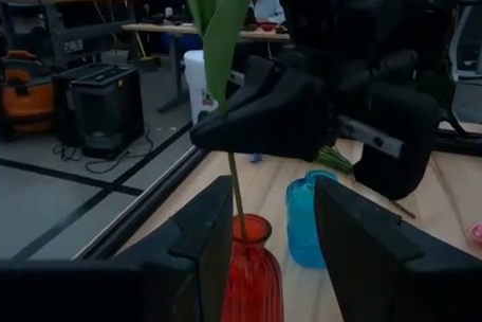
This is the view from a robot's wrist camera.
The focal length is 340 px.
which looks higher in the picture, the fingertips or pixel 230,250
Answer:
the fingertips
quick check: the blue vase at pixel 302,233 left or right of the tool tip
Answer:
right
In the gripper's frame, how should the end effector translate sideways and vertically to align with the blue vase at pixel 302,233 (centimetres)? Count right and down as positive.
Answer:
4.7, 16.6
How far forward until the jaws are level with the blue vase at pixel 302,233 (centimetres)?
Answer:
20.7
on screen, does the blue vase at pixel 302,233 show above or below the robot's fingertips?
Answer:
below
